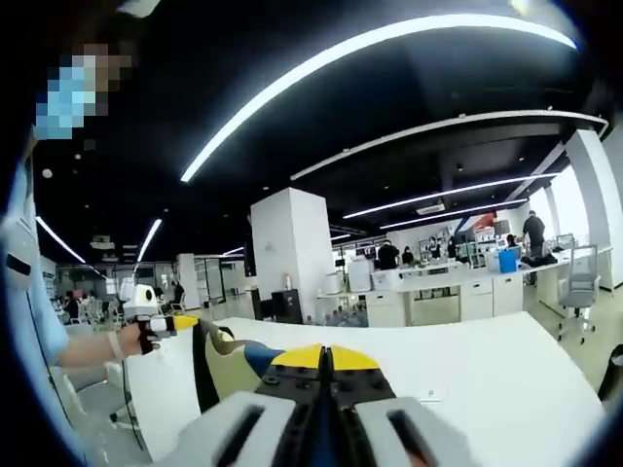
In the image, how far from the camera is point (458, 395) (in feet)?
1.12

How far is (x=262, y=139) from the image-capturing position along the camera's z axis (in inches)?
84.80

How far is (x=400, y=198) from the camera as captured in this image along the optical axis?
15.072 feet

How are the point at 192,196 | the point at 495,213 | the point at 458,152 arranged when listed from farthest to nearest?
the point at 495,213 → the point at 192,196 → the point at 458,152

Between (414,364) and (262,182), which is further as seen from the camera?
(262,182)

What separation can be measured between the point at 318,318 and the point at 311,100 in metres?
2.89

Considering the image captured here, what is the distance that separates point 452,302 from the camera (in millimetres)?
3656

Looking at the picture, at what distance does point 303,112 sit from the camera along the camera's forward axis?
5.995 ft

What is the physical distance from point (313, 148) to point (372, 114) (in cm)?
91.6

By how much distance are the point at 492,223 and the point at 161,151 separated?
7.87m

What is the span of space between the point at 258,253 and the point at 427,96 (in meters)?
3.43

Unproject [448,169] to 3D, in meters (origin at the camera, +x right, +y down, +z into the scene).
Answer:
(2.447, -1.575, 3.253)

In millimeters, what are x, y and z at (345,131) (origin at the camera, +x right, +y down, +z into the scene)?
(274, -1463, 2225)

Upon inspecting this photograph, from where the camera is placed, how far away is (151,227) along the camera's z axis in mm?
3541

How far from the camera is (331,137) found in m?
2.32

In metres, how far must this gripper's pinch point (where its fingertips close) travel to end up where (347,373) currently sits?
0.05

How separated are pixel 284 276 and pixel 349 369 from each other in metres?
3.07

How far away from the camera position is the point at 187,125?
4.965 feet

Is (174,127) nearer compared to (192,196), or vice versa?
(174,127)

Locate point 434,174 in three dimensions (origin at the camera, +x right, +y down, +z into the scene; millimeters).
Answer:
(2219, -1505, 3457)

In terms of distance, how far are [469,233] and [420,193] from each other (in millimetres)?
2017

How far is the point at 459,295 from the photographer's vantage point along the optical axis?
1859 millimetres

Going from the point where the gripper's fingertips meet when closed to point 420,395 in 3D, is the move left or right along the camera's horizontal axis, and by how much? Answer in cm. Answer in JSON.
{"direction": "right", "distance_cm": 24.9}

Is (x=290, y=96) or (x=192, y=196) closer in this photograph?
(x=290, y=96)

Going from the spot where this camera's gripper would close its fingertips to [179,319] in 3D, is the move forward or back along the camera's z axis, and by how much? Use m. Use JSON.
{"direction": "forward", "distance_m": 0.160}

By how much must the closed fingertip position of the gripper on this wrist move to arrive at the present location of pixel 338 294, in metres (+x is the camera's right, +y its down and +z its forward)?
(0.193, 0.528, 2.547)

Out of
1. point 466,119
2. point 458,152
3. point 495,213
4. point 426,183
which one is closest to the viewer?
point 466,119
